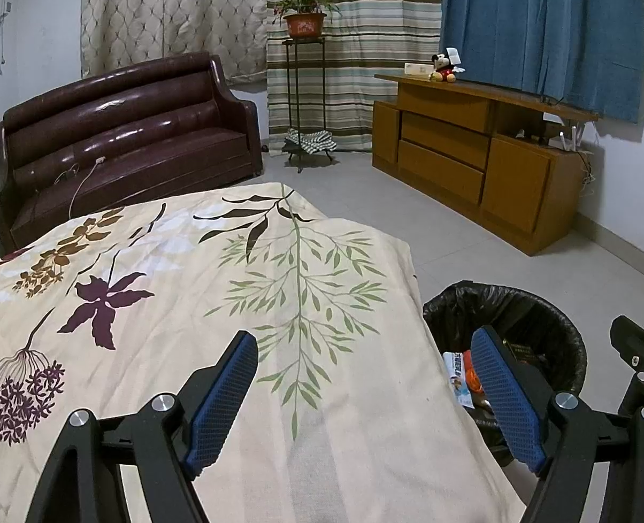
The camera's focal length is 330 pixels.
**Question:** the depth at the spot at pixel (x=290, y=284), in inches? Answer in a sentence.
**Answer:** The spot at pixel (x=290, y=284) appears at a camera distance of 12.8 in.

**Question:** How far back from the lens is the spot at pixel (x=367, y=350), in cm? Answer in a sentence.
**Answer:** The spot at pixel (x=367, y=350) appears at a camera distance of 24.9 cm.

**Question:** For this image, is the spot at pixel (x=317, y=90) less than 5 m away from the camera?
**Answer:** Yes

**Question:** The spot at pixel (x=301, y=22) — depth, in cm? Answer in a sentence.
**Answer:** The spot at pixel (x=301, y=22) appears at a camera distance of 174.0 cm.

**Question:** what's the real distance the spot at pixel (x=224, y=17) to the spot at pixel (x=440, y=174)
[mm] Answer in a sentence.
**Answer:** The 3D distance between the spot at pixel (x=224, y=17) and the spot at pixel (x=440, y=174) comes to 2107 mm.

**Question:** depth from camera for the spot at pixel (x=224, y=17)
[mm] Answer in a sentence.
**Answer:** The spot at pixel (x=224, y=17) has a depth from the camera of 2020 mm.

